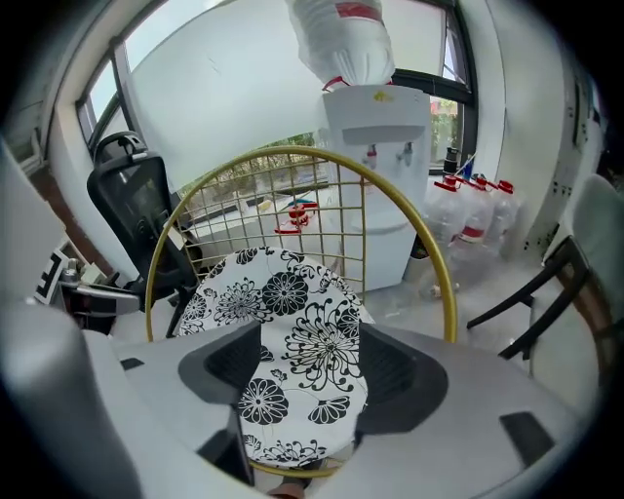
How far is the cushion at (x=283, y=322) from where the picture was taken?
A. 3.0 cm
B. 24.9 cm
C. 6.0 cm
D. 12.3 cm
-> B.
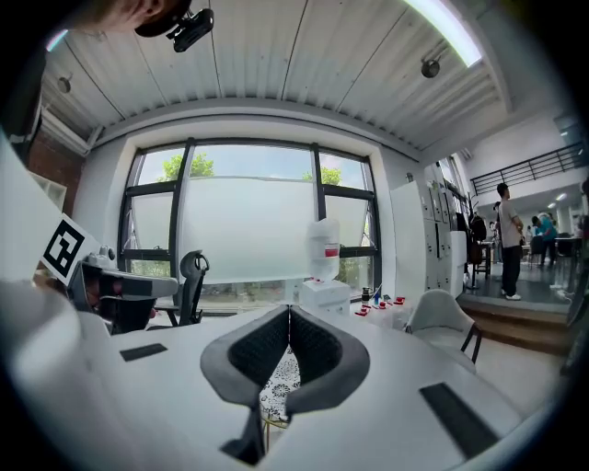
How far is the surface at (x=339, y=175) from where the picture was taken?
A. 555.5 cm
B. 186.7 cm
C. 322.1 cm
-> B.
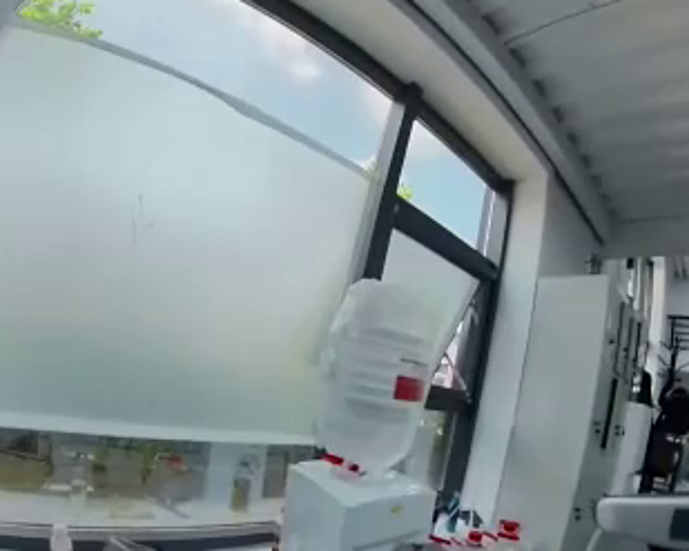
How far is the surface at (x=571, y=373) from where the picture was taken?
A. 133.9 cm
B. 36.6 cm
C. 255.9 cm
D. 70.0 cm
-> A.
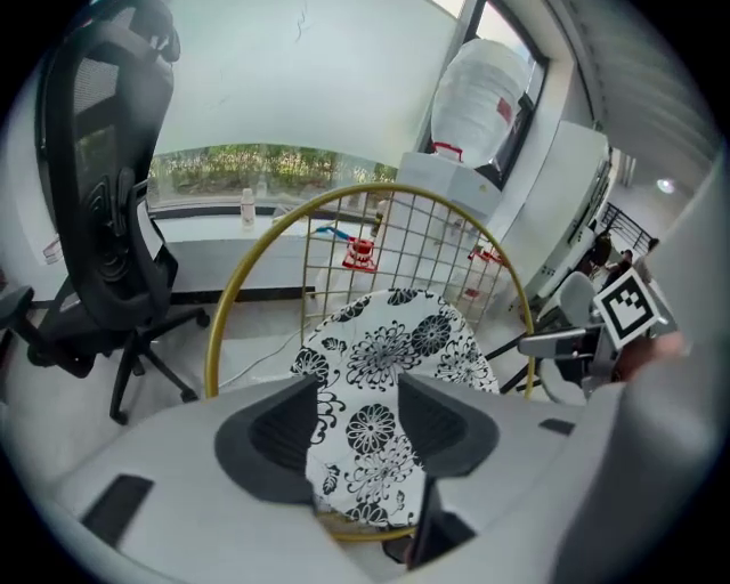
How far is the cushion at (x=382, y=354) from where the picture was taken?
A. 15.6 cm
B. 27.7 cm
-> B.
